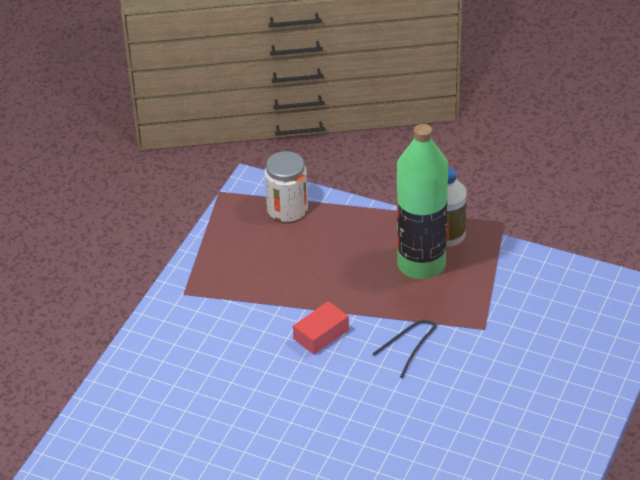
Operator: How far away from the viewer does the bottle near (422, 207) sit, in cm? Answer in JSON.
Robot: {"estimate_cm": 328}
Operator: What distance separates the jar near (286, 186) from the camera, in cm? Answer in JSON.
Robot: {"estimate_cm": 346}
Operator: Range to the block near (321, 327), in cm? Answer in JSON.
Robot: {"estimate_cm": 327}
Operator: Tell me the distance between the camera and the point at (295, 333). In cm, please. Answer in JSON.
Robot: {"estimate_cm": 328}
